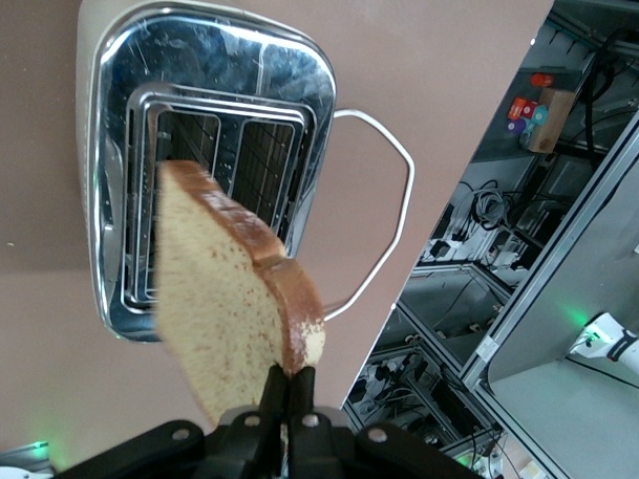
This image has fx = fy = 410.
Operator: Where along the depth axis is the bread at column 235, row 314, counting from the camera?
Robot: approximately 17.3 centimetres
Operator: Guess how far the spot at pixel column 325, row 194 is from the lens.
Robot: approximately 56.7 centimetres
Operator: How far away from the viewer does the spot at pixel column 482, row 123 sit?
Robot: approximately 63.9 centimetres
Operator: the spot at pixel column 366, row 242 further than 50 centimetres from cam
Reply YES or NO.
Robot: YES
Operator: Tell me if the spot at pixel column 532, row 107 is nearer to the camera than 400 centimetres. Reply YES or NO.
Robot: YES
